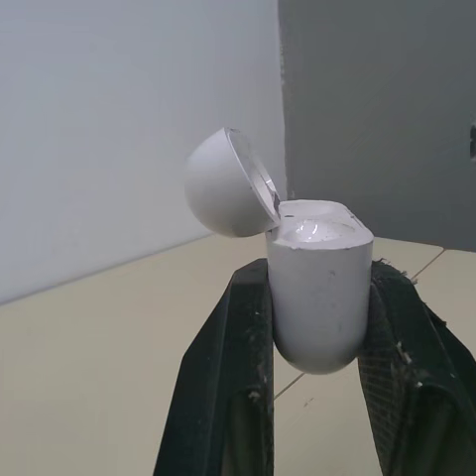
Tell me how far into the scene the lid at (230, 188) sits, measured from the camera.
Roughly 7.2 cm from the viewpoint.
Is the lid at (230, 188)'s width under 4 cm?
Yes.
